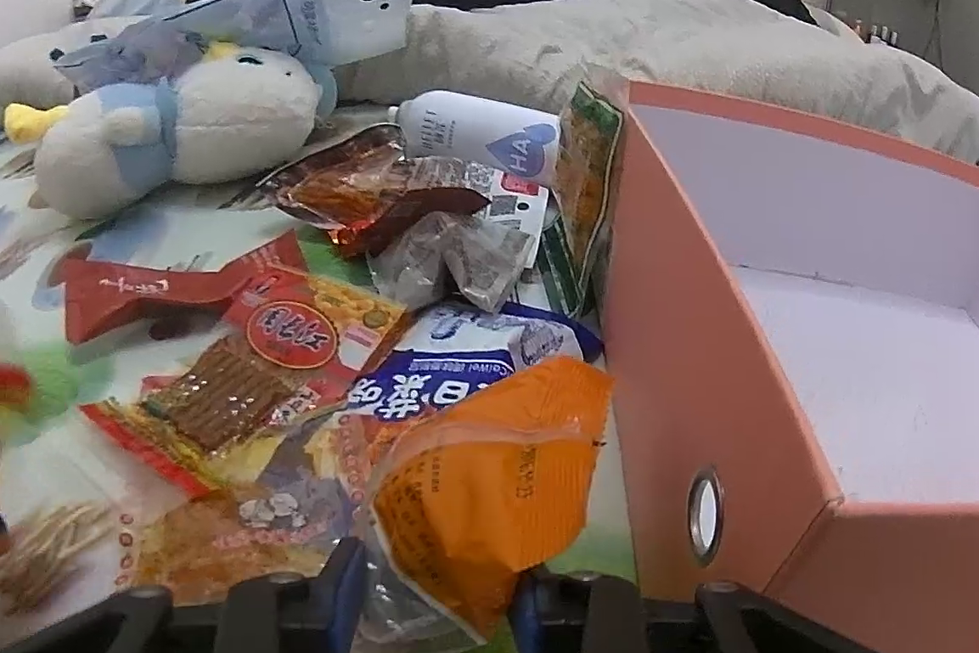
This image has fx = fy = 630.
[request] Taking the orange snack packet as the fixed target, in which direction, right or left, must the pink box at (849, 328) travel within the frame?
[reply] left
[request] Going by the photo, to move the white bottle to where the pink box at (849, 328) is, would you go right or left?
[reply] right
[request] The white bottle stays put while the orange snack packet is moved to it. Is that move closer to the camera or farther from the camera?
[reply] farther
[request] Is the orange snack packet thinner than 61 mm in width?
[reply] yes
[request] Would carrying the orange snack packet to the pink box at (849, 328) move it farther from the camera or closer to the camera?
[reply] farther
